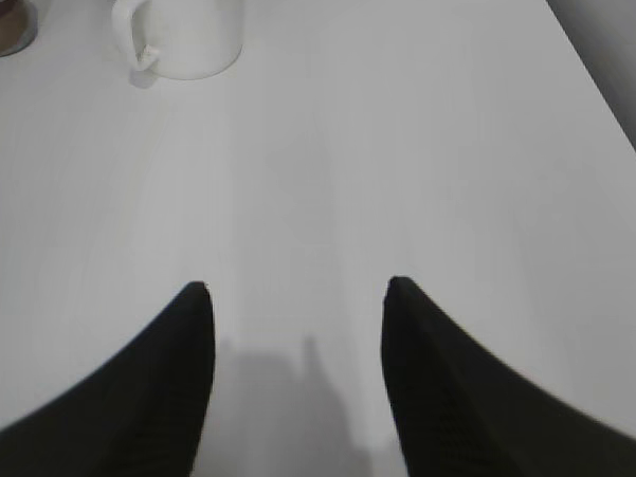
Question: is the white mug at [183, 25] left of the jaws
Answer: yes

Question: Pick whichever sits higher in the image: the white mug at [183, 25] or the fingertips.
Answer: the white mug at [183, 25]

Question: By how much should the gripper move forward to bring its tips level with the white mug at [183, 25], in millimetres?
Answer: approx. 303 mm

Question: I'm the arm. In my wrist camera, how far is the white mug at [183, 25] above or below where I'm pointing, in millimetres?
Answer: 39 mm up

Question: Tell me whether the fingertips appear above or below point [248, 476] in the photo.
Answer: above

